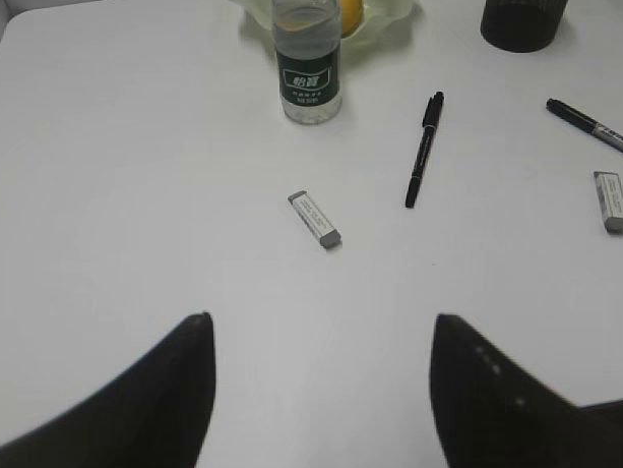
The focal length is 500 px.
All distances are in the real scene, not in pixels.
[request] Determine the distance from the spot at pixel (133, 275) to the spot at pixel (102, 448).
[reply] Roughly 34.8 centimetres.
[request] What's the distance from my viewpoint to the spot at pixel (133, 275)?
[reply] Roughly 39.8 centimetres from the viewpoint.
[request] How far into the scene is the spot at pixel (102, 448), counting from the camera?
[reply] The camera is 6.8 centimetres from the spot at pixel (102, 448).
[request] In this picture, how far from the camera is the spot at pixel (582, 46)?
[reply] It's 52.5 centimetres away.
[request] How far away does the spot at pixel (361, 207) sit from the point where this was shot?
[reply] I'd say 42.3 centimetres.
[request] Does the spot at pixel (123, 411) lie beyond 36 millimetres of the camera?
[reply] Yep.
